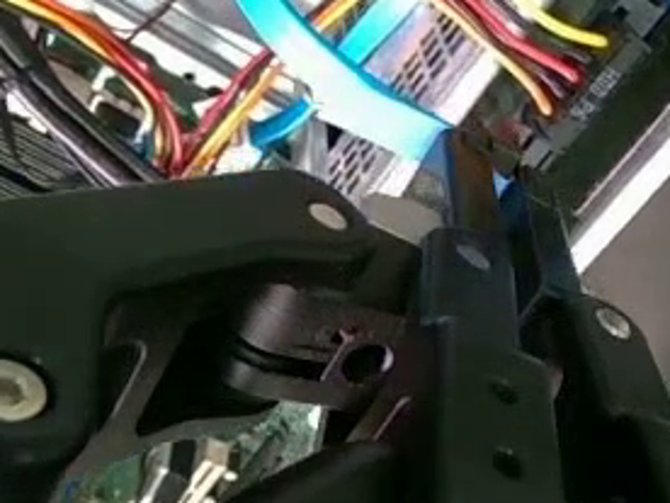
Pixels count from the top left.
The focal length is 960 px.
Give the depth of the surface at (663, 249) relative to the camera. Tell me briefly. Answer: The distance between the lens and the surface at (663, 249) is 27.0 cm.
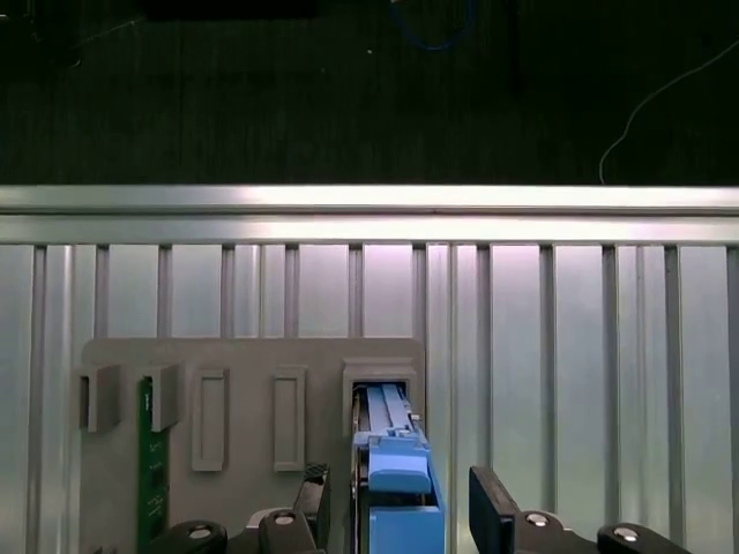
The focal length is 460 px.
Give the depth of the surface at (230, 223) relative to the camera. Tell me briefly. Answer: The distance between the lens and the surface at (230, 223) is 28.3 cm.
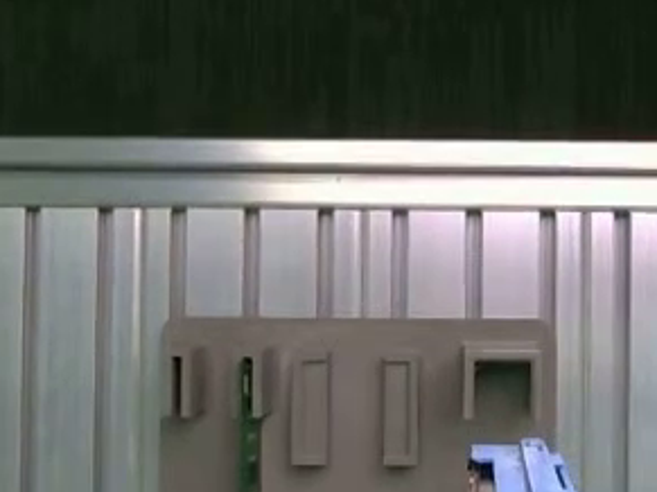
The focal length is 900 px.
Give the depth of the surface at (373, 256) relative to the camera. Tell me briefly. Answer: The distance between the lens and the surface at (373, 256) is 48.2 cm.
